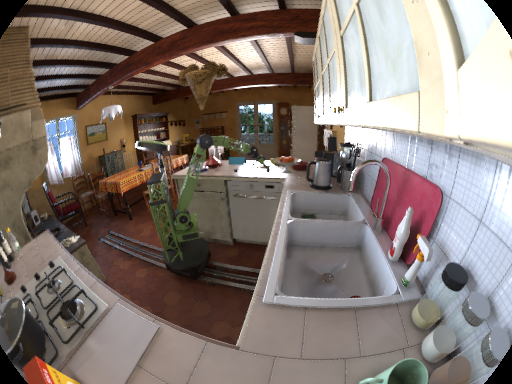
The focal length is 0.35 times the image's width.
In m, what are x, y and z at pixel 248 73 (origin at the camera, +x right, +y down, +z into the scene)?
(-0.194, -3.061, 3.947)

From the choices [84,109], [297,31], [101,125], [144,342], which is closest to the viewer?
[144,342]

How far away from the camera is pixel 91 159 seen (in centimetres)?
310.9

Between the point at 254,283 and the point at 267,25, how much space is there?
8.730 feet

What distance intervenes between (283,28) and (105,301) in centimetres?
244.9

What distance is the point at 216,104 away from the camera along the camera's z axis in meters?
6.71

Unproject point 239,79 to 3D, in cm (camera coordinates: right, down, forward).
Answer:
(-44.5, -303.4, 418.3)

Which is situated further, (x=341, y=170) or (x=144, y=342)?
(x=341, y=170)

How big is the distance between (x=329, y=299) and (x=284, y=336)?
0.588 feet

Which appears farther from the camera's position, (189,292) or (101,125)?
(101,125)

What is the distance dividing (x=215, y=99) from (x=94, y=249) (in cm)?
676.0

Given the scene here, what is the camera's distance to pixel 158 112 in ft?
17.54

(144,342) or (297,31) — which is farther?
(297,31)

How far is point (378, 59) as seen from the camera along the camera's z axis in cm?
24.9

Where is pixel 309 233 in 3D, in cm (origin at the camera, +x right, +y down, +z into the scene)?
(28.4, 22.0, 90.8)

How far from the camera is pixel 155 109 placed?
5.17 m

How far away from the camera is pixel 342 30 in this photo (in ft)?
1.31

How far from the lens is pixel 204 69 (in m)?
1.62

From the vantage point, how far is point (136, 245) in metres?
2.03

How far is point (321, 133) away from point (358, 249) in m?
3.79

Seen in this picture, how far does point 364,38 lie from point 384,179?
768 mm

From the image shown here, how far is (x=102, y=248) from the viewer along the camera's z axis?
1863 mm

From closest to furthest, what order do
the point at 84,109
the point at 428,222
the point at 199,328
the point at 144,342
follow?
the point at 144,342
the point at 428,222
the point at 199,328
the point at 84,109
